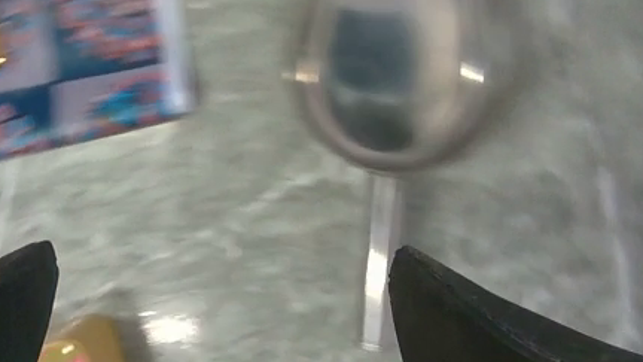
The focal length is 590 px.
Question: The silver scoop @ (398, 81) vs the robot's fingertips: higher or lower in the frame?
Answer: Higher

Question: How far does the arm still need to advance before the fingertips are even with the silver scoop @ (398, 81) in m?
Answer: Around 0.189 m

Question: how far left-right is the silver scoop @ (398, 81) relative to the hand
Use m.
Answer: 0.098 m right

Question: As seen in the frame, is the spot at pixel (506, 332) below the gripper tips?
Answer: Yes

